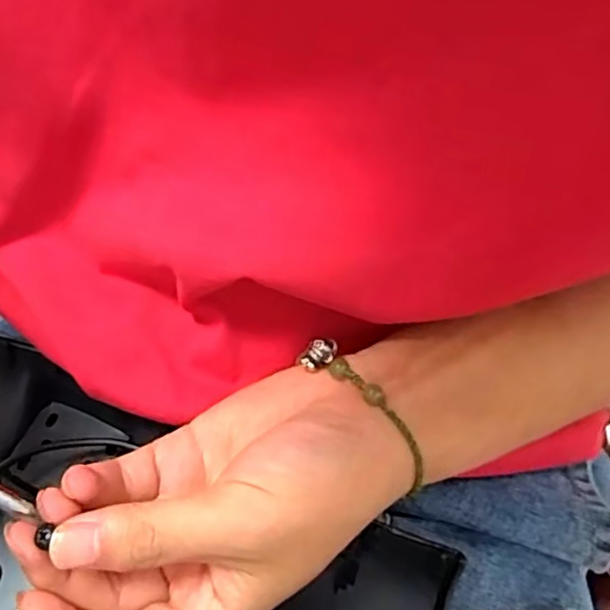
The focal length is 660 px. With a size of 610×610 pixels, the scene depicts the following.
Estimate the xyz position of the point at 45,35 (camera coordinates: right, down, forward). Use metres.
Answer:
(-0.088, -0.089, 0.227)

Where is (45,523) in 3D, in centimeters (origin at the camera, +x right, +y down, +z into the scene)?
(-7.7, 6.5, 17.9)

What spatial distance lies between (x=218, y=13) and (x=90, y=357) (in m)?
0.137

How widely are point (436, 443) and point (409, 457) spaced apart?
0.041 feet

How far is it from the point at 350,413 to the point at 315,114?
0.318ft

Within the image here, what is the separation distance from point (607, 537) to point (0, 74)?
0.995ft

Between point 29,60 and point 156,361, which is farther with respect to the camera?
point 156,361

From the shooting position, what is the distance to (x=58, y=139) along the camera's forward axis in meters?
0.249

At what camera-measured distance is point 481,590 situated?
283 mm

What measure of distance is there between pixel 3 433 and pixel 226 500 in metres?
0.167

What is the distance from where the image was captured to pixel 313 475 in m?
0.200

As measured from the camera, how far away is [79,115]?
24.7 centimetres

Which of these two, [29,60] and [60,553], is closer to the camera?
[60,553]

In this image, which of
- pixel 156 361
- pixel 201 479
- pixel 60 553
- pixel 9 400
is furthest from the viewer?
pixel 9 400

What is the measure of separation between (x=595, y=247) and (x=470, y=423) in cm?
6.6

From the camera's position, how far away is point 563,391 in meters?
0.236

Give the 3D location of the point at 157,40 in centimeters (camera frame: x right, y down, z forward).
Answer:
(-4.9, -8.4, 22.4)

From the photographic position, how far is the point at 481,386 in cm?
23.2

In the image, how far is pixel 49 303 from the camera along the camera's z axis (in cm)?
27.0

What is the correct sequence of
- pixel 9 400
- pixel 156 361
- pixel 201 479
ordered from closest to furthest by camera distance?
pixel 201 479 < pixel 156 361 < pixel 9 400

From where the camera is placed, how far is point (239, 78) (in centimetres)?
22.6

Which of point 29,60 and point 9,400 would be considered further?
point 9,400

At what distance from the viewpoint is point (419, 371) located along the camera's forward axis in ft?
0.766
